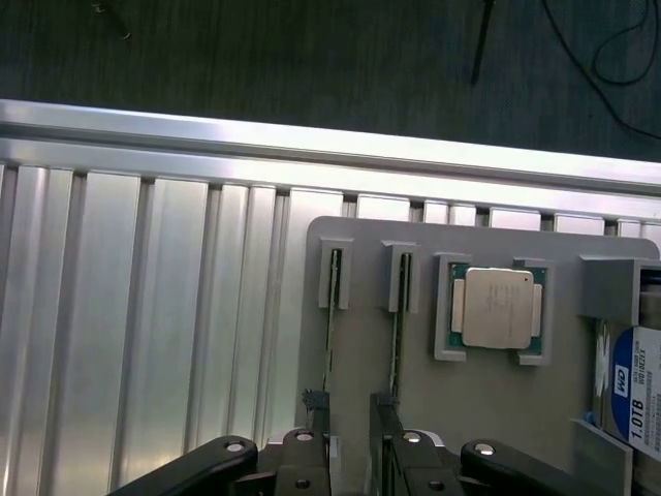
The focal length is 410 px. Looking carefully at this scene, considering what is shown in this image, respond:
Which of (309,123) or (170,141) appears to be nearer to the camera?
(170,141)

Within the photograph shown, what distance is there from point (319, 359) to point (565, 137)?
117.5 cm

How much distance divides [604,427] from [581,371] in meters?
0.030

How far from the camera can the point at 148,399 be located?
0.765ft

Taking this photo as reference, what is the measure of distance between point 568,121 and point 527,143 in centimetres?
13.9

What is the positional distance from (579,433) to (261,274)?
203mm

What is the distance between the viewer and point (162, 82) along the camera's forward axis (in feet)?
3.521

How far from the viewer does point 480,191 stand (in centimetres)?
24.4

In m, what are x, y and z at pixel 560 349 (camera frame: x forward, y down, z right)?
(0.233, 0.056, 0.133)

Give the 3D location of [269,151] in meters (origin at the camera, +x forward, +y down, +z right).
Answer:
(0.244, -0.061, -0.036)

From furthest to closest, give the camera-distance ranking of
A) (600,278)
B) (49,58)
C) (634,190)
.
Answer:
(49,58), (634,190), (600,278)

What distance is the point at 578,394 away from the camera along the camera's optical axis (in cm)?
23.3

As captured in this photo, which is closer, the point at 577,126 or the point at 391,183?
the point at 391,183

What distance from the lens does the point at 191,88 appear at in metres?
1.075

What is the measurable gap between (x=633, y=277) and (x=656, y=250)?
0.063m

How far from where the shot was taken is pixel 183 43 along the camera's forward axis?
1.081 meters

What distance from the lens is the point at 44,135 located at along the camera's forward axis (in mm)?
240

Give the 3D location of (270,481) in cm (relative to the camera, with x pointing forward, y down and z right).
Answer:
(9.7, 5.5, -1.4)

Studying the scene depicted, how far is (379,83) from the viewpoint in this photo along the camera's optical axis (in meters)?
1.099

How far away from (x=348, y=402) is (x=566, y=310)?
0.137m

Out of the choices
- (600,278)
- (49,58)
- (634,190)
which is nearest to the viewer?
(600,278)

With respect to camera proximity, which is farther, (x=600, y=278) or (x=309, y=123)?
(x=309, y=123)

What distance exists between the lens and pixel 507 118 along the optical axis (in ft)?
3.658
